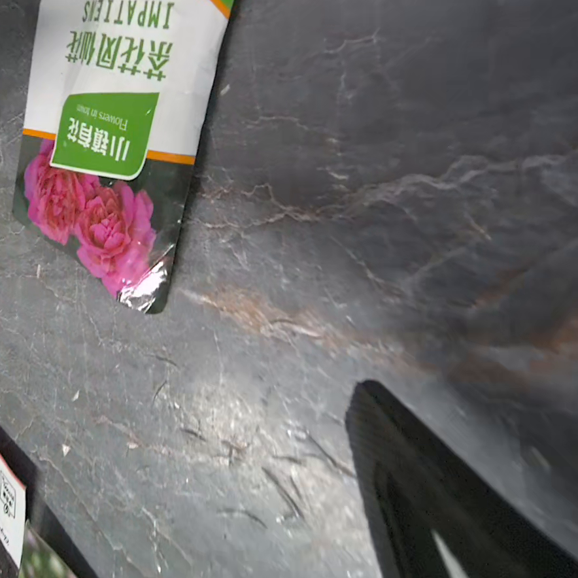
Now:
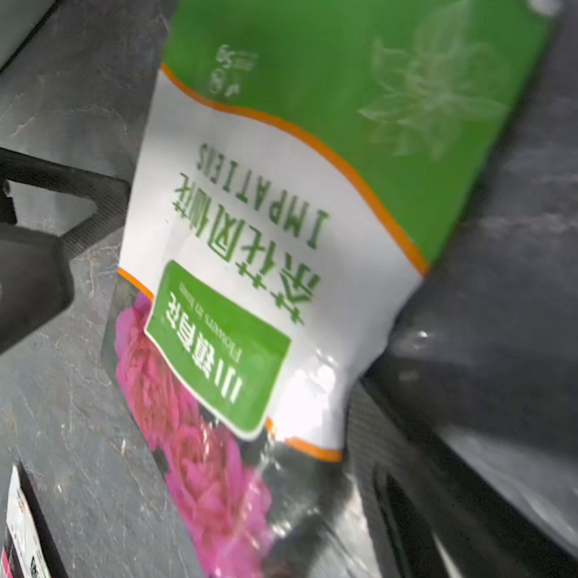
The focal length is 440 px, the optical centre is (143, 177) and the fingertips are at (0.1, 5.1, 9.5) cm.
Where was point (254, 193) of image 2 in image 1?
[126, 13]
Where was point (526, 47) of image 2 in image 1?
out of view
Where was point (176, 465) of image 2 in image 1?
[85, 235]
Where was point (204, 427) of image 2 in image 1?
[104, 191]
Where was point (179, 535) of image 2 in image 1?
[89, 300]
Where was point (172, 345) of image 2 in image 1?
[75, 153]
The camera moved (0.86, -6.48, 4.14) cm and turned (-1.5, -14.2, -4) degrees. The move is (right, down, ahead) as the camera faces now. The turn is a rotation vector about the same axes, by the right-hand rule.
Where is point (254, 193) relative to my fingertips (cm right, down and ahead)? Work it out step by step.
Match in image 1: (126, 13)
Lens distortion: small, but non-square pixels can throw off triangulation
Estimated depth ≈ 11.9 cm
Right of the camera = (x - centre x) * depth / focal length = (254 - 143) * 11.9 / 440 = 3.0 cm
Down from the camera = (y - centre y) * depth / focal length = (193 - 177) * 11.9 / 440 = 0.4 cm
Offset = (right, down, depth) - fingertips = (3.0, 0.4, 11.9) - (0.1, 5.1, 9.5) = (2.9, -4.7, 2.4) cm
Between the fingers? no
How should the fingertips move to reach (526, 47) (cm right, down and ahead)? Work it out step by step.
Match in image 1: out of view, so can't triangulate
Estimated depth ≈ 7.5 cm
Right of the camera = (x - centre x) * depth / focal length = (526 - 143) * 7.5 / 440 = 6.5 cm
Down from the camera = (y - centre y) * depth / focal length = (47 - 177) * 7.5 / 440 = -2.2 cm
Offset = (right, down, depth) - fingertips = (6.5, -2.2, 7.5) - (0.1, 5.1, 9.5) = (6.4, -7.3, -2.0) cm
Between the fingers? no
